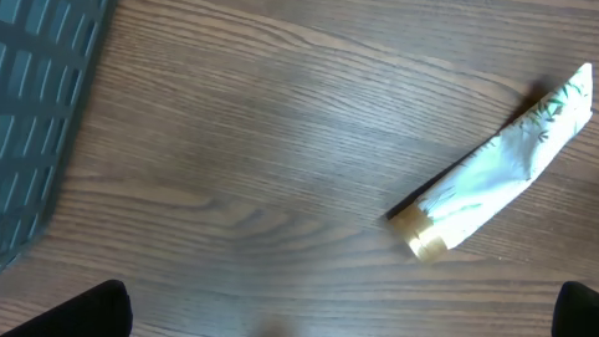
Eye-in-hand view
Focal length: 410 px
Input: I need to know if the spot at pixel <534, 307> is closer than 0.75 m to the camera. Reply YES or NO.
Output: YES
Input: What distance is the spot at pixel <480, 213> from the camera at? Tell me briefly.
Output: The camera is 0.315 m from the spot at pixel <480, 213>.
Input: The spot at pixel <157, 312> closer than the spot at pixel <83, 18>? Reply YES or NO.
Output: NO
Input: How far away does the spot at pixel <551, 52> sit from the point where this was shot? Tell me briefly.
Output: Roughly 0.345 m from the viewpoint.
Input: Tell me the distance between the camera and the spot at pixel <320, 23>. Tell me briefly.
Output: About 0.344 m from the camera.
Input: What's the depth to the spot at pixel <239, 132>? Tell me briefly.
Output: 0.349 m.
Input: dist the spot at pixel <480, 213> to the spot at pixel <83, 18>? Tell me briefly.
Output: It's about 0.324 m.
